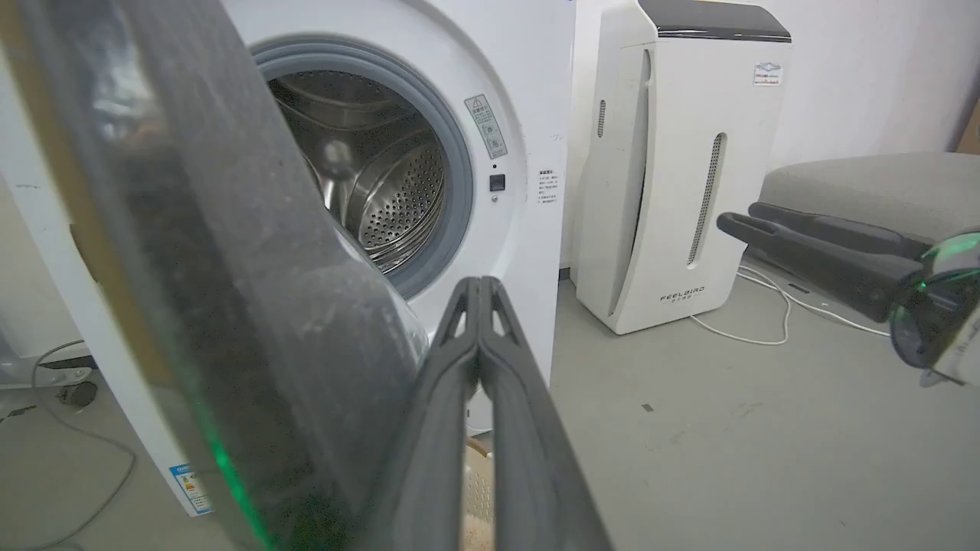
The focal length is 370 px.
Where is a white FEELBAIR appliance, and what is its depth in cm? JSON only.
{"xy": [682, 154], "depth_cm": 76.0}
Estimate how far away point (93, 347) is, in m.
0.404
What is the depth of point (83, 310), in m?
0.385
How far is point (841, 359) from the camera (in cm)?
86.7
